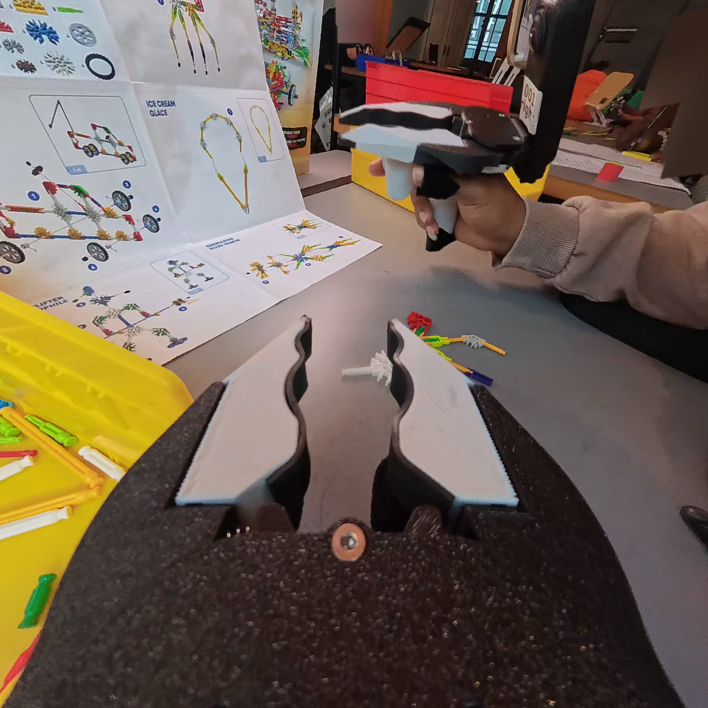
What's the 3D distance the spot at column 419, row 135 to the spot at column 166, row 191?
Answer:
26.4 centimetres
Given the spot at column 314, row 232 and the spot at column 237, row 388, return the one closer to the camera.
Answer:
the spot at column 237, row 388
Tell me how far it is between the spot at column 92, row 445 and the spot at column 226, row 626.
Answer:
18.4 centimetres
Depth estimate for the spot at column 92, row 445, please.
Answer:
17.1 centimetres
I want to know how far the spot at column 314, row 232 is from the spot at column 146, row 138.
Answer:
19.8 centimetres
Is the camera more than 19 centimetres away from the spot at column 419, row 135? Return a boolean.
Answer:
true
